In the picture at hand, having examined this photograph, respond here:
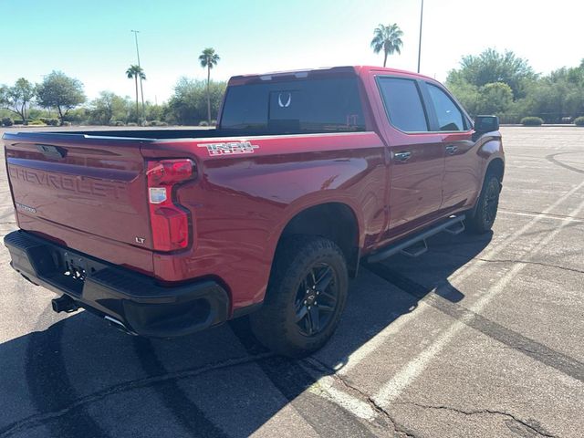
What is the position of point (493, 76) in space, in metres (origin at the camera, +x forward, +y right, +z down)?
(71.69, 32.27, -22.90)

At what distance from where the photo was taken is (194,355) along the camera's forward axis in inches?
126

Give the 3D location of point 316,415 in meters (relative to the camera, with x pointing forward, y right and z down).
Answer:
(2.54, 0.14, 1.12)

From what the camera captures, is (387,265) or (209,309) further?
(387,265)

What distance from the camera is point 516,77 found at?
7081cm

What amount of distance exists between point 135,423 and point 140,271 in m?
0.86

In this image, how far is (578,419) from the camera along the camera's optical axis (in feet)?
8.22

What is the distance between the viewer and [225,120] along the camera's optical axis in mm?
4738

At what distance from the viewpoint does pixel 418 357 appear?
3.14m

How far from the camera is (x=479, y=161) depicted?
5520mm

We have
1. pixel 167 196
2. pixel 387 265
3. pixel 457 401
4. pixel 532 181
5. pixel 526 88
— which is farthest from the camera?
pixel 526 88

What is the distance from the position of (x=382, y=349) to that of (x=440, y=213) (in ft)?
7.00

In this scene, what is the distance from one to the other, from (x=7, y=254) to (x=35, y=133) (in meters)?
3.21

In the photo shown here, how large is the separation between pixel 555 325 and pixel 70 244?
368 centimetres

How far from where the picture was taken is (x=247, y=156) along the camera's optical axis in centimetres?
243

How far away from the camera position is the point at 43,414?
2.54 metres

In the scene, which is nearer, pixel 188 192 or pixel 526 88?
pixel 188 192

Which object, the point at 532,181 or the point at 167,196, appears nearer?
the point at 167,196

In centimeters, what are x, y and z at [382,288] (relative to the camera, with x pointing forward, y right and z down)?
(443, 90, 69)

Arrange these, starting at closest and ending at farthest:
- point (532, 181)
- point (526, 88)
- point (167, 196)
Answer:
point (167, 196) → point (532, 181) → point (526, 88)

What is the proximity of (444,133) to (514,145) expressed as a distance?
20736mm

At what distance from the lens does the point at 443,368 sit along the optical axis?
3008mm

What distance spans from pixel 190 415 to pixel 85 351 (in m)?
1.16
